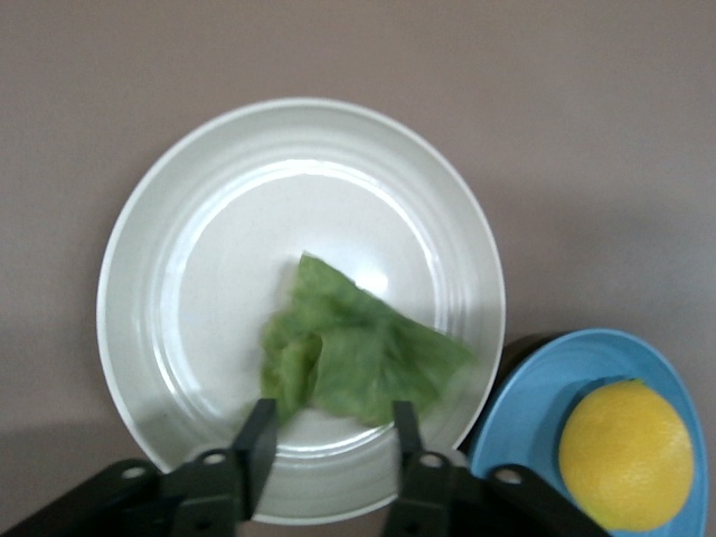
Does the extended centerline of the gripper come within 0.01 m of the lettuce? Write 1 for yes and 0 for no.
0
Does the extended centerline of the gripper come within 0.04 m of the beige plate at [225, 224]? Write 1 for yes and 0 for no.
0
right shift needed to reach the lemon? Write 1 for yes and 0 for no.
1
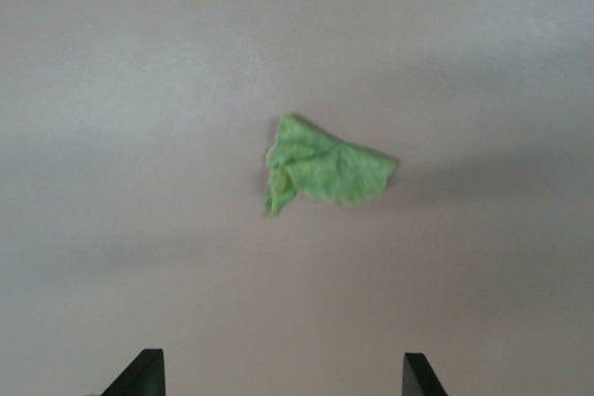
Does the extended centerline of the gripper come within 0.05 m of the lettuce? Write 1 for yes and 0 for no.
0
